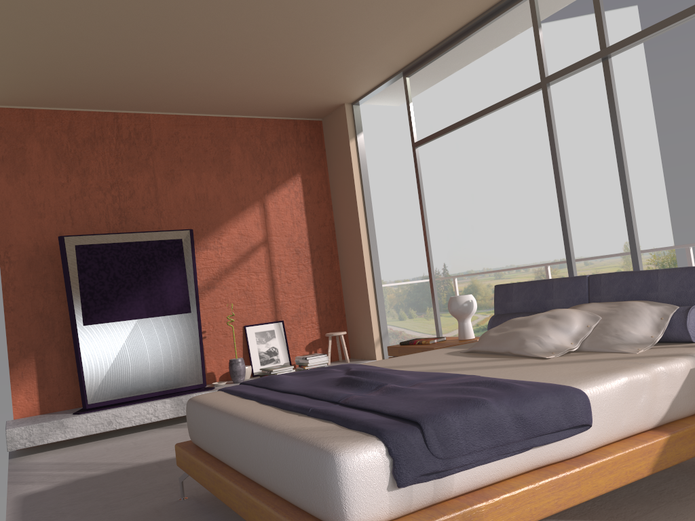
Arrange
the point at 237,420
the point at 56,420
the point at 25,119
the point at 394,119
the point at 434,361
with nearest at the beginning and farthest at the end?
the point at 237,420 → the point at 434,361 → the point at 56,420 → the point at 25,119 → the point at 394,119

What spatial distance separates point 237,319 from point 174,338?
0.92m

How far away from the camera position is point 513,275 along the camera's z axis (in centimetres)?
2275

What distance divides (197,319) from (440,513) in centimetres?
433

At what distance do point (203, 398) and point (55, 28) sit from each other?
116 inches

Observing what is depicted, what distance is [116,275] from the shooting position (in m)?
5.55

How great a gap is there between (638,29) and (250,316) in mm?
21656

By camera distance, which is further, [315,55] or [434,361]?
[315,55]

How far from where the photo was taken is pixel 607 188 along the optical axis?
2226 centimetres

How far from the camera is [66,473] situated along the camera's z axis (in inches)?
169

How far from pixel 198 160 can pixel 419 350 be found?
3.41m

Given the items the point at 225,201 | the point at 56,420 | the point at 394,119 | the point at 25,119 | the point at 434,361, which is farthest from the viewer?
the point at 394,119

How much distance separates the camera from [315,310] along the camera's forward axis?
22.8 ft

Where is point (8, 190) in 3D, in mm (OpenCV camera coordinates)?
(-3137, -650, 5570)

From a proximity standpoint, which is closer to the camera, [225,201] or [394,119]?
[225,201]

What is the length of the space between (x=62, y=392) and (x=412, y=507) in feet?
15.5

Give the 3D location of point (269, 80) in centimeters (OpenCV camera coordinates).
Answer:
(-75, -174, 580)

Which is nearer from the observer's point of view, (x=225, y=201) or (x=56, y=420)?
(x=56, y=420)

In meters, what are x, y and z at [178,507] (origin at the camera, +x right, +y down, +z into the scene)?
(-0.90, 1.32, 3.21)

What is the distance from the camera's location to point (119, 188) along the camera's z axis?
19.8 feet

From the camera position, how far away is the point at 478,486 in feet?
6.62

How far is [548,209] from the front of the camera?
22.6 metres

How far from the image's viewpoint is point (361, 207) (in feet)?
22.0
